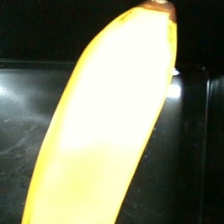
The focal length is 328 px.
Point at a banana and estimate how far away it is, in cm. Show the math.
Position in the image: (89, 173)
Edge pixels: (37, 158), (129, 185)
Size in pixels = sqrt((129 - 37)^2 + (185 - 158)^2) = 96 px
True size: about 3.4 cm
Distance from the camera = focal length * true size / size in pixels = 328 * 3.4 / 96 = 11.6 cm
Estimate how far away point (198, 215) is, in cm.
22.1
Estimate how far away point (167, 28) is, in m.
0.109
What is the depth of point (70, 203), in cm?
11.4
